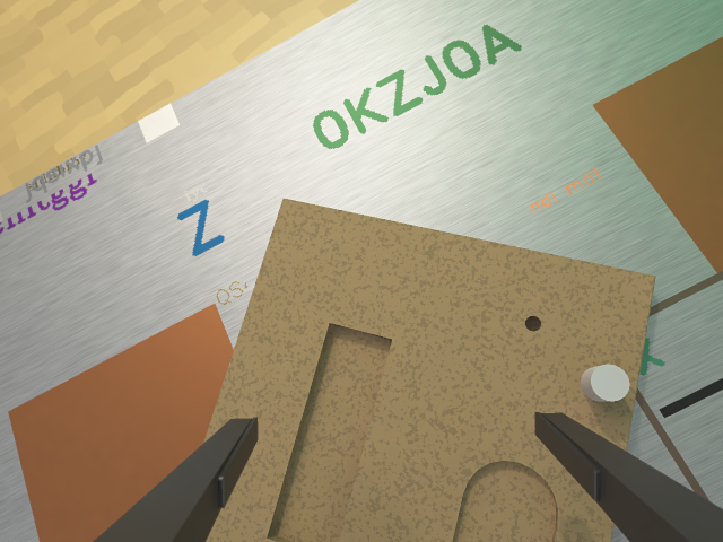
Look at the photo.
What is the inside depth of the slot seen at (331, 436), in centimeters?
Around 0.6 cm.

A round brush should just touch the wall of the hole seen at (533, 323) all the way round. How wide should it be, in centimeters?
Around 0.6 cm.

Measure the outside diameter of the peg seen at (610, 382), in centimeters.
Around 1.1 cm.

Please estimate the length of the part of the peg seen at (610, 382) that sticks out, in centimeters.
Around 1.4 cm.

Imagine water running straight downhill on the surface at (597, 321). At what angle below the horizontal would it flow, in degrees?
Around 0 degrees.

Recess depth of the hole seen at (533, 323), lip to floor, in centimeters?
Around 0.7 cm.

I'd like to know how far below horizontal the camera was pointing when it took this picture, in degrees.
Around 73 degrees.

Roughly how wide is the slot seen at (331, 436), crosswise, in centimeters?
Around 2.5 cm.

